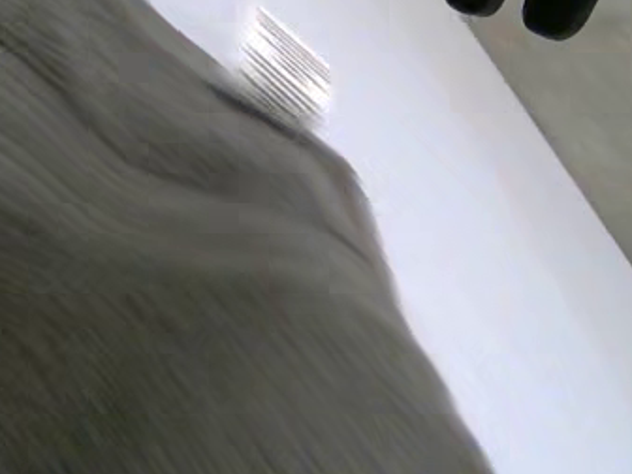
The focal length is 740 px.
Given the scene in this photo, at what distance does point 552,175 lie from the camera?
2.030 ft

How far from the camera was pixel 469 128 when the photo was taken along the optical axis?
22.52 inches

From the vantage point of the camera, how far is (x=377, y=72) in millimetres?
527

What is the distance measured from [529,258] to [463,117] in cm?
13.7

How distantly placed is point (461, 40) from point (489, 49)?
3.8 centimetres

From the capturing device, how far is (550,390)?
16.31 inches

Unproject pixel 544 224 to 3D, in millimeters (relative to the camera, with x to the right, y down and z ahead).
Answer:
(164, -9, 546)

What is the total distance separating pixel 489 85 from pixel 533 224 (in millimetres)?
177

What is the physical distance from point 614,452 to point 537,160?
27.1 centimetres

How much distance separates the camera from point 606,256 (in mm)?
583

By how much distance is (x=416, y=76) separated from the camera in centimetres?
57.1

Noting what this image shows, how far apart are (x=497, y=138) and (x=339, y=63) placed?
0.164m

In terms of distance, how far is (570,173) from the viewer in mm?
645

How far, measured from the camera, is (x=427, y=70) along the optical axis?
0.591m

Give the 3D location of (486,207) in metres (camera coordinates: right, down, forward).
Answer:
(0.113, -0.020, 0.505)

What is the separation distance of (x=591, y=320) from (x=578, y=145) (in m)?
0.202

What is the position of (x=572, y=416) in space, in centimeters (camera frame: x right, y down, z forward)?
(13.7, 9.6, 41.3)

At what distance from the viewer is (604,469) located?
15.80 inches
